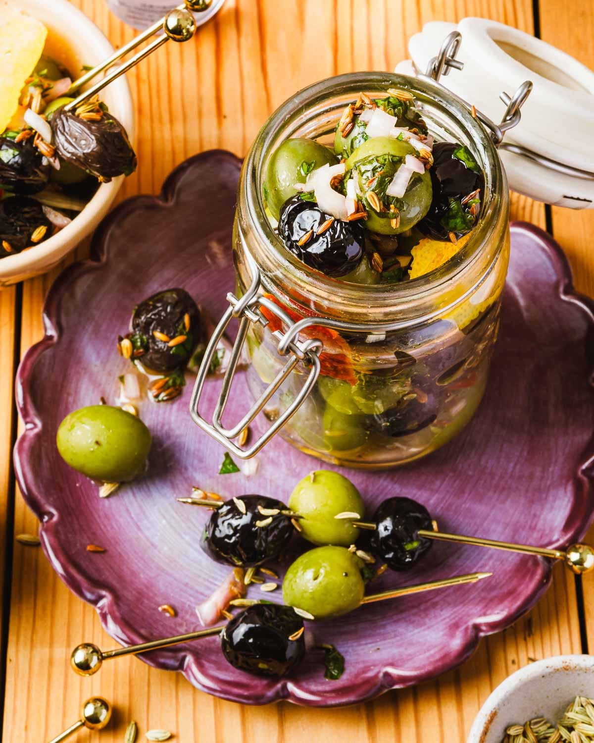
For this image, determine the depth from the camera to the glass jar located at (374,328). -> It's 0.346 metres away.
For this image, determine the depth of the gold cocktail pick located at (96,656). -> It's 0.396 metres away.
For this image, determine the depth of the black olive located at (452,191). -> It's 0.336 metres away.
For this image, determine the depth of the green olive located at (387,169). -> It's 0.325 metres away.
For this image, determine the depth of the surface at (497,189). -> It's 0.344 metres away.
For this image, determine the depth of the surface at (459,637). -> It's 0.401 metres away.
